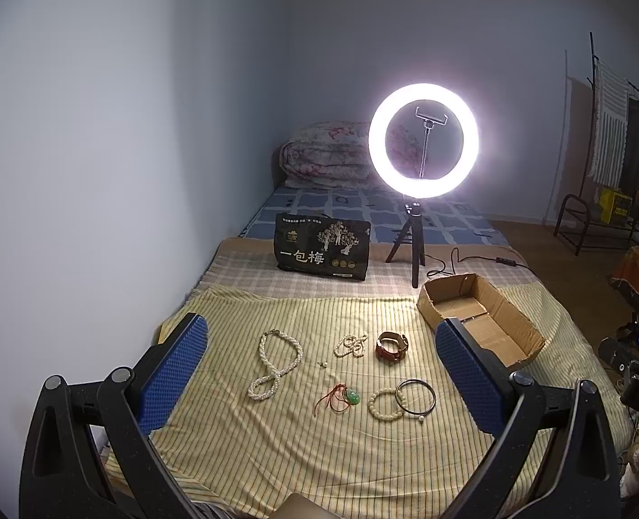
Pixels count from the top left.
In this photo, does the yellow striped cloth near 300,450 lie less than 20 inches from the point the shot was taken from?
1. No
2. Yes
2
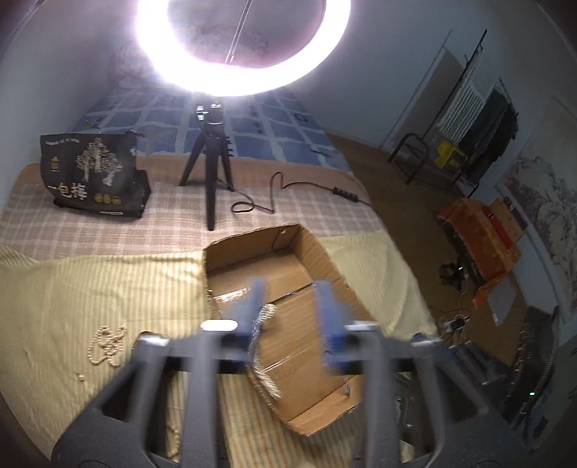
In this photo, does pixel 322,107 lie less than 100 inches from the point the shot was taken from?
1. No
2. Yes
2
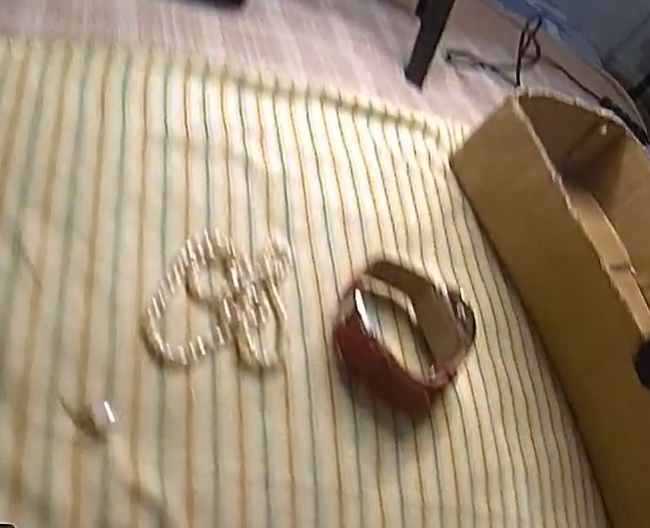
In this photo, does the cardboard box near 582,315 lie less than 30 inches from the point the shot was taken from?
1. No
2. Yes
2
